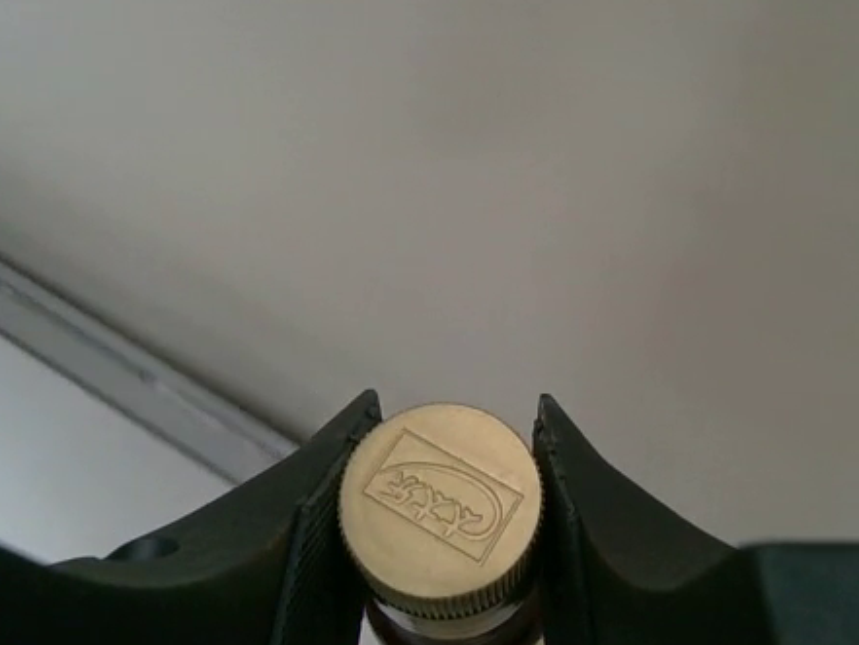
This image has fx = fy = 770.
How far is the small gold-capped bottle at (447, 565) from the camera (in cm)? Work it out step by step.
Real size ~ 2.3 cm
Opposite edges: (359, 567), (535, 565)
Apparent size = sqrt((535 - 359)**2 + (567 - 565)**2) = 176 px
Depth = focal length * real size / apparent size = 770 * 2.3 / 176 = 10.1 cm
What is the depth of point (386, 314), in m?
0.391
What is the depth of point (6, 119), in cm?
44.7
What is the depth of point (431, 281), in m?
0.370
